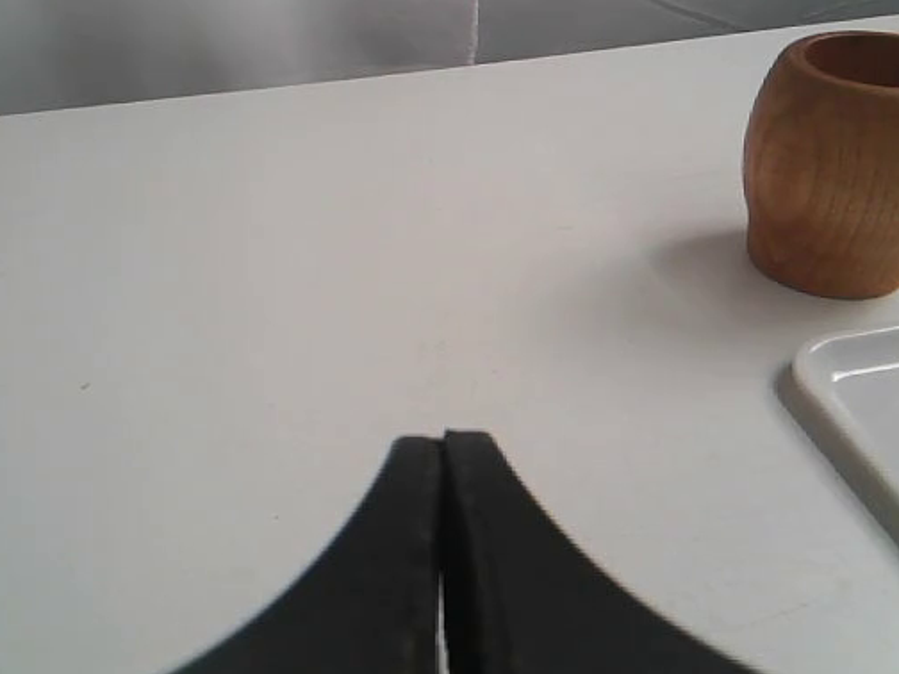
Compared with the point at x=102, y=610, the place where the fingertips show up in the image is higher.
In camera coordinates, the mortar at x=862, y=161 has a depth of 35.3 centimetres.
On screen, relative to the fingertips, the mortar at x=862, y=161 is higher.
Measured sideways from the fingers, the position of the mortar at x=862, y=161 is 17.0 centimetres to the right.
